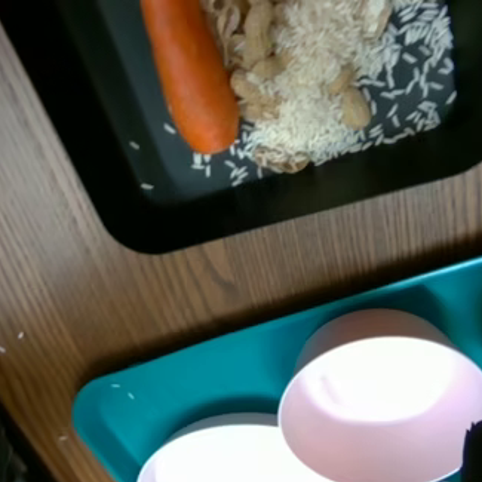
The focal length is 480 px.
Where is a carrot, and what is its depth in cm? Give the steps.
Position in the image: (190, 64)
Edges: (161, 82), (222, 62)
Span in the image = sqrt((222 - 161)^2 + (82 - 62)^2) = 64 px
True span: about 2.8 cm
Depth = focal length * true span / span in the image = 480 * 2.8 / 64 = 21.0 cm
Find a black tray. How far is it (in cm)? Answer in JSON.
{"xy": [77, 37], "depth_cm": 22.8}
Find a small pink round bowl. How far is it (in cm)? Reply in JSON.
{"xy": [387, 395], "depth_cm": 31.6}
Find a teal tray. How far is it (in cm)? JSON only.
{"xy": [226, 375], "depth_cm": 32.6}
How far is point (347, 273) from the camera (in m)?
0.28
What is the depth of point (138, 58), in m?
0.23
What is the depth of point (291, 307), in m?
0.30
